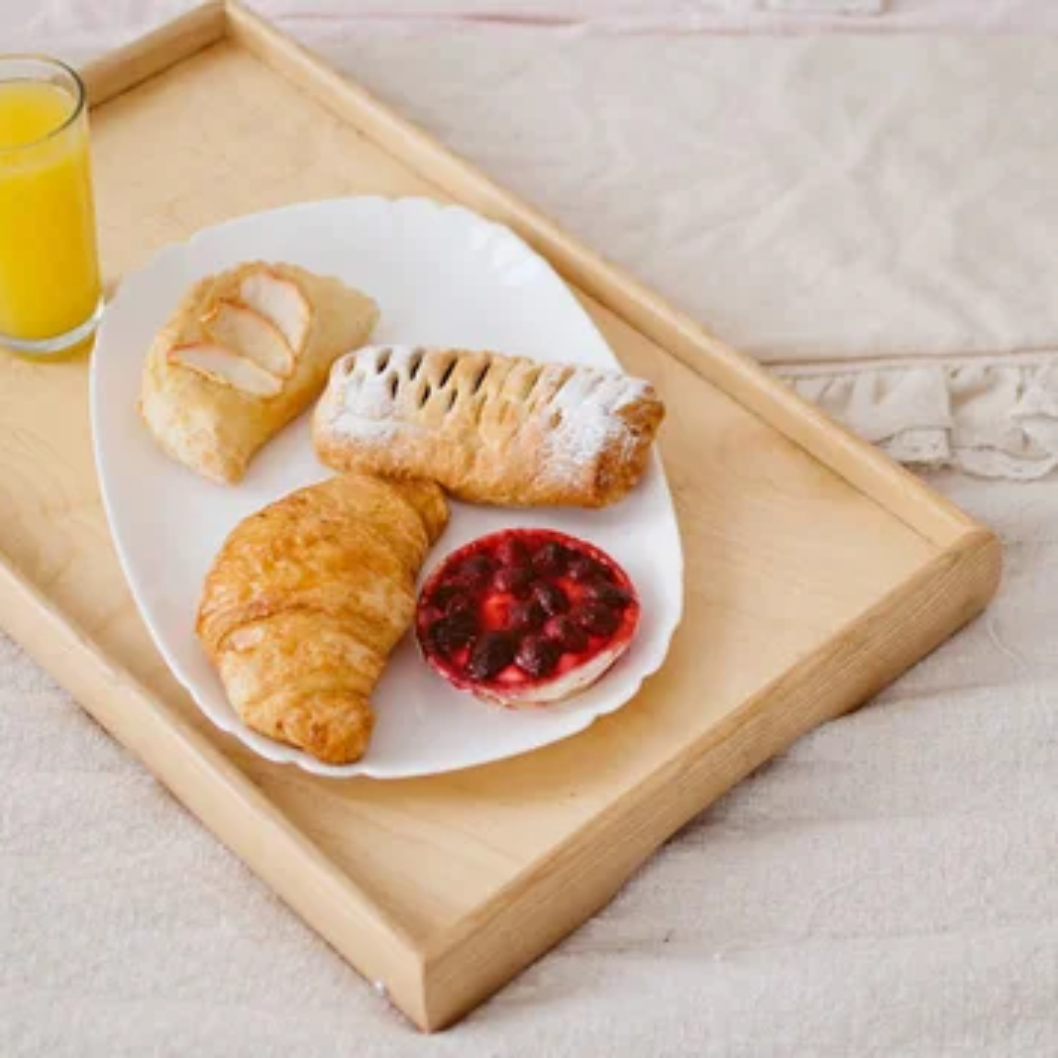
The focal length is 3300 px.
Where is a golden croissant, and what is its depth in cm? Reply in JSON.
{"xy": [319, 607], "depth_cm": 124.4}
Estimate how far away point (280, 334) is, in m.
1.356
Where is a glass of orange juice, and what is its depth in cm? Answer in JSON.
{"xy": [22, 197], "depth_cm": 134.1}
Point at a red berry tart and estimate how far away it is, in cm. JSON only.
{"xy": [527, 616], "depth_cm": 124.8}
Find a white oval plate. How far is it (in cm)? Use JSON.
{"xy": [420, 310], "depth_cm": 140.6}
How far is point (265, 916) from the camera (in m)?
1.229
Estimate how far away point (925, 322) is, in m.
1.461
